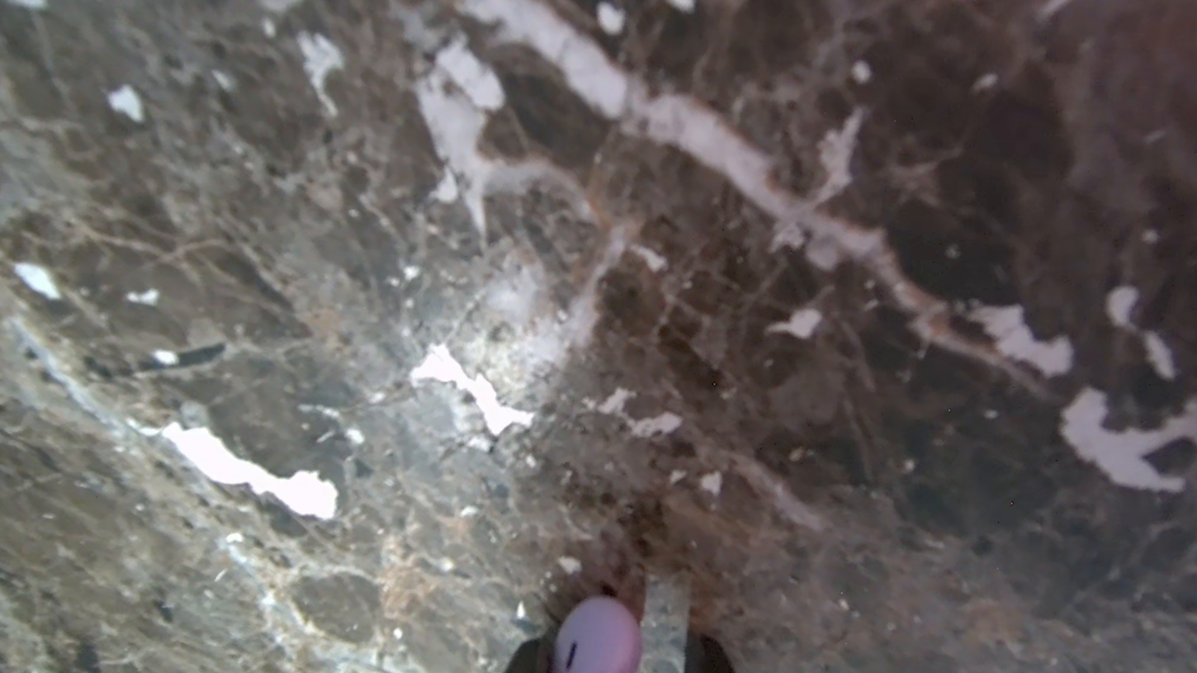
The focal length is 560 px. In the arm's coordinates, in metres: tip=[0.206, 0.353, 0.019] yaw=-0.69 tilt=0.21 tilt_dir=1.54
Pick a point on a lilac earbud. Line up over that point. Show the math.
Lilac earbud: pixel (599, 633)
Spot straight below the gripper: (606, 668)
Gap right in the picture ≈ -0.001 m
Gap up in the picture ≈ 0.008 m
Picture right, in the arm's axes = (cos(yaw), sin(yaw)) = (cos(-0.69), sin(-0.69)) = (0.771, -0.637)
Picture up, in the arm's axes = (-sin(yaw), cos(yaw)) = (0.637, 0.771)
Move = gap right × picture right + gap up × picture up = -0.001 × (0.771, -0.637) + 0.008 × (0.637, 0.771) = (0.004, 0.007) m
Goal = tip + move = (0.206, 0.353) + (0.004, 0.007) = (0.210, 0.360) m
Distance to move = √(0.004² + 0.007²) = 0.008 m
Already lined up (within 0.02 m)? 0.008 < 0.02, so yes
